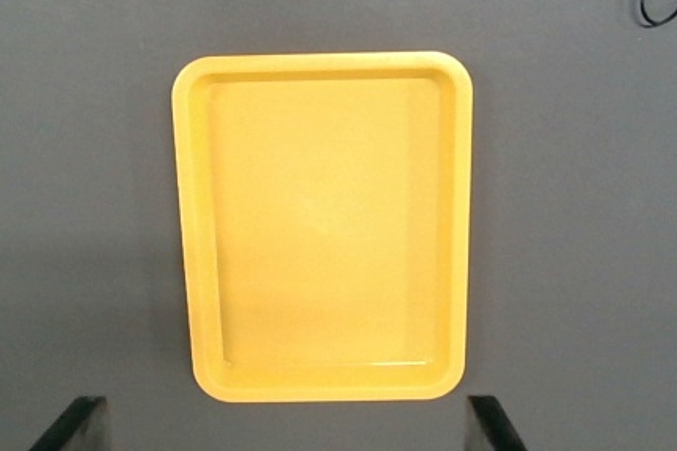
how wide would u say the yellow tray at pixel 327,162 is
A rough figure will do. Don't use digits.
Two hundred sixty-three millimetres.
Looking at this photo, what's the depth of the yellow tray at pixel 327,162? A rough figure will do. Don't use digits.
Five hundred seventy-five millimetres.
